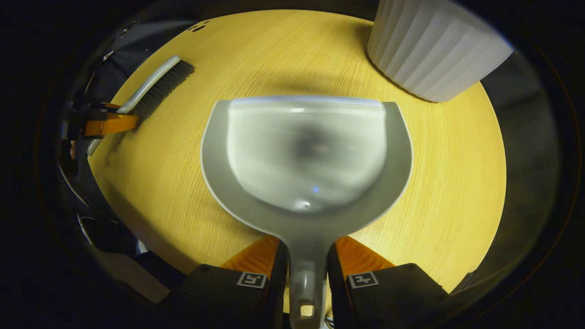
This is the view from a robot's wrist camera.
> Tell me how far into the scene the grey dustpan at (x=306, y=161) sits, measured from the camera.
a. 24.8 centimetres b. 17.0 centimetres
b. 17.0 centimetres
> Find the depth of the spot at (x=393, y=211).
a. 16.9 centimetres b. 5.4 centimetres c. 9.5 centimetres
a. 16.9 centimetres
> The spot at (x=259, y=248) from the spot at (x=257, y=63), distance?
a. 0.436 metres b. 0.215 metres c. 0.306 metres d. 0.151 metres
c. 0.306 metres
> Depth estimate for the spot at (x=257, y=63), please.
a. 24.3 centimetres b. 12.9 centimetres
a. 24.3 centimetres
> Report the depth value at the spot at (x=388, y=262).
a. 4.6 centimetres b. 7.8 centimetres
b. 7.8 centimetres
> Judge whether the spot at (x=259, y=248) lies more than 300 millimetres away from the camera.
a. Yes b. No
b. No
